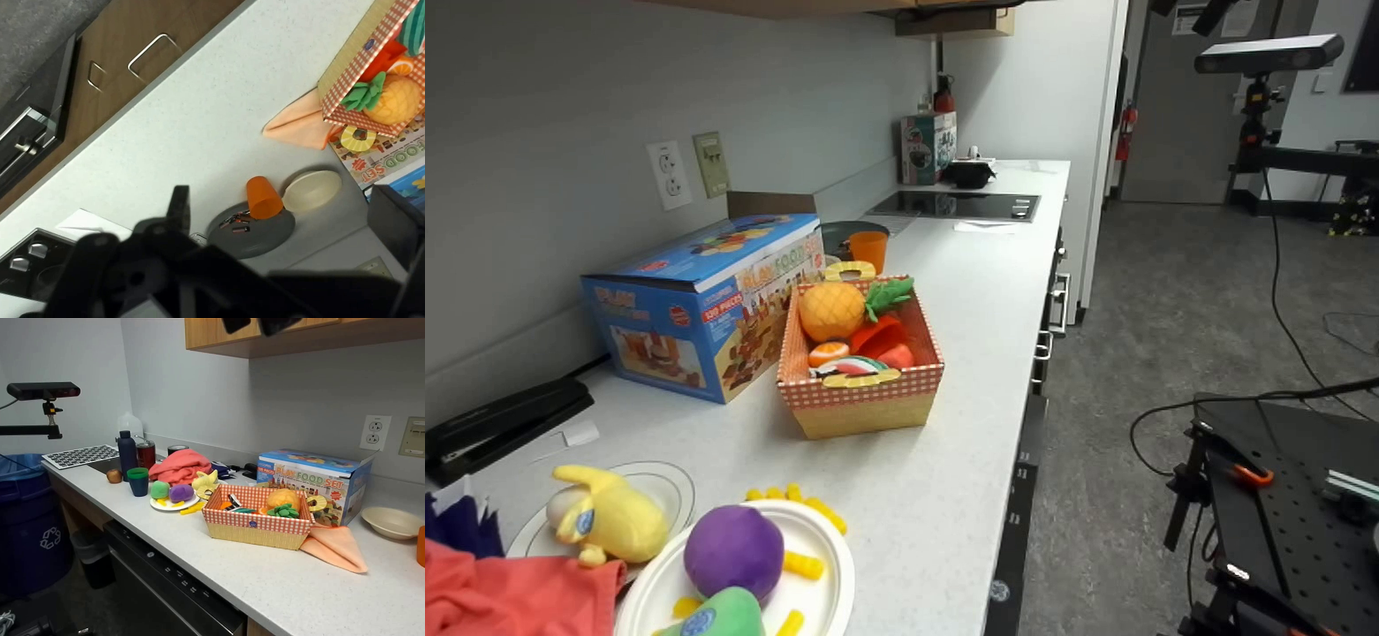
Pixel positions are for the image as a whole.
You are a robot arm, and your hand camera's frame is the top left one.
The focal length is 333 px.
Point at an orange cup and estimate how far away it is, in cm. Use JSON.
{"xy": [261, 195], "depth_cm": 77.9}
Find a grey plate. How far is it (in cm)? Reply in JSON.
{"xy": [252, 241], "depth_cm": 94.5}
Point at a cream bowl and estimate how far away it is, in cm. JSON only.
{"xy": [314, 190], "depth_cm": 85.9}
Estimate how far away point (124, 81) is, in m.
0.74
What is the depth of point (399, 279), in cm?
75.2
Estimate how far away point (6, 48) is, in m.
1.37
